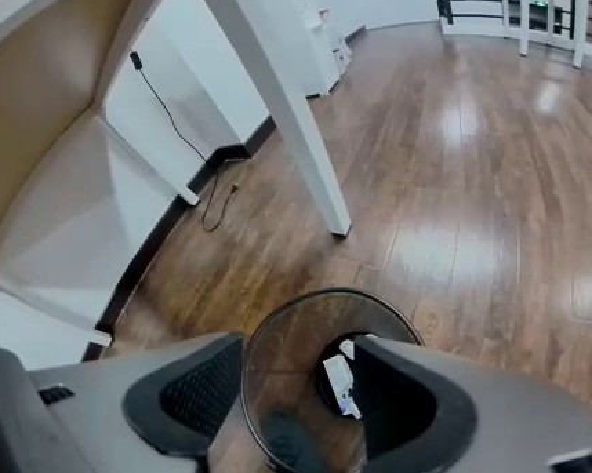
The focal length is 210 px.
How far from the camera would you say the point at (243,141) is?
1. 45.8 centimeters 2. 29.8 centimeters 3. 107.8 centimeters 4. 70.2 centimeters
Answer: 3.
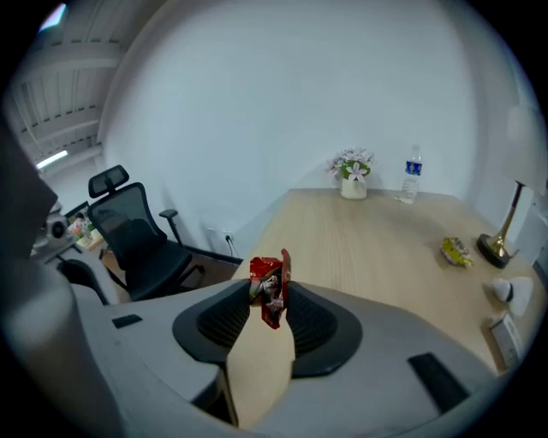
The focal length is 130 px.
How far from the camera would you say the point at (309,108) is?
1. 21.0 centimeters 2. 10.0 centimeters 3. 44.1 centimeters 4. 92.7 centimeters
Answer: 3.
